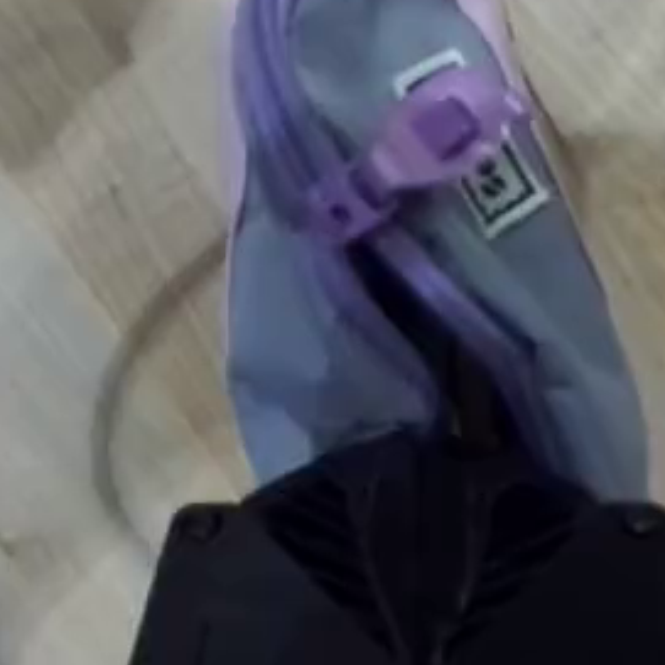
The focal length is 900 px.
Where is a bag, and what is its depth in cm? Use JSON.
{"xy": [398, 172], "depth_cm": 17.7}
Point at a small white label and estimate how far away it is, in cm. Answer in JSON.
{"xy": [504, 187], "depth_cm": 18.8}
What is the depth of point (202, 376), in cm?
26.7
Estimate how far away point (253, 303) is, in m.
0.20
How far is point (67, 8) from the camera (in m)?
0.24
